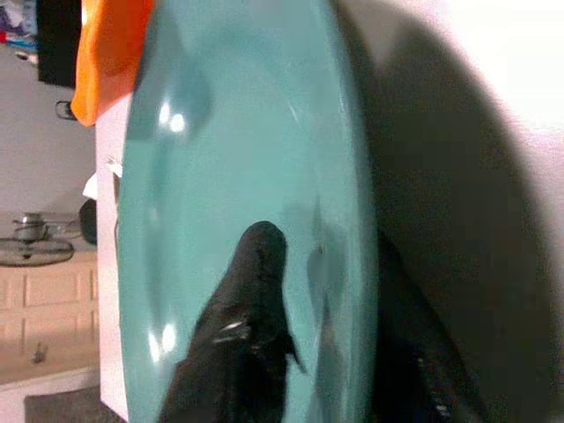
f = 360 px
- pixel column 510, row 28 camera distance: 69 mm
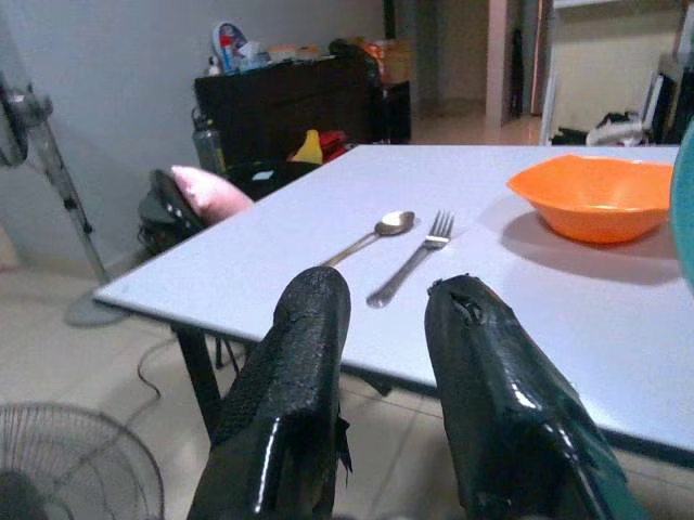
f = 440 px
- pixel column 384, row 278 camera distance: 432 mm
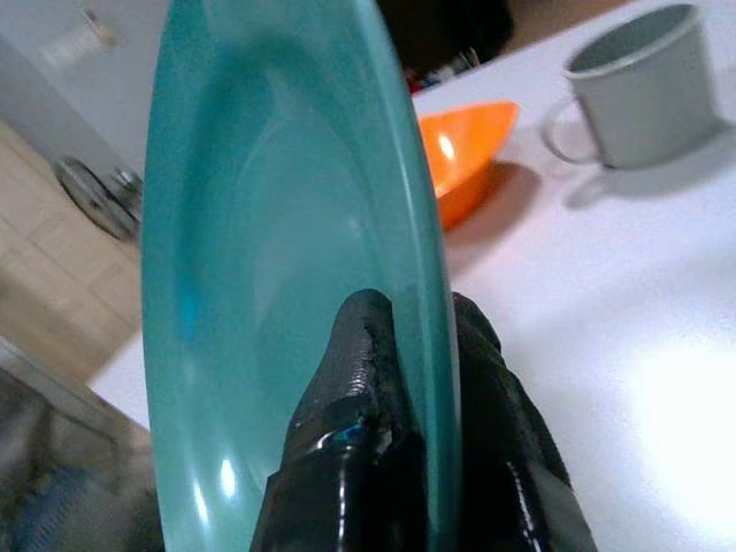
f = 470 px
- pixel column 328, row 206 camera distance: 121 mm
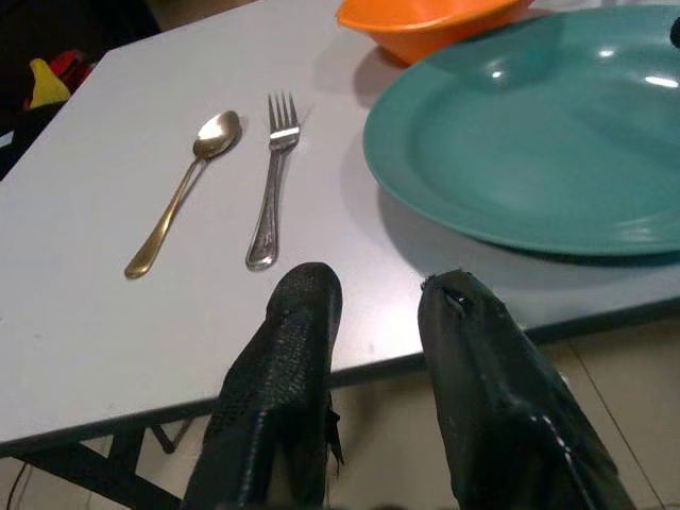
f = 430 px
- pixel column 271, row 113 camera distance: 357 mm
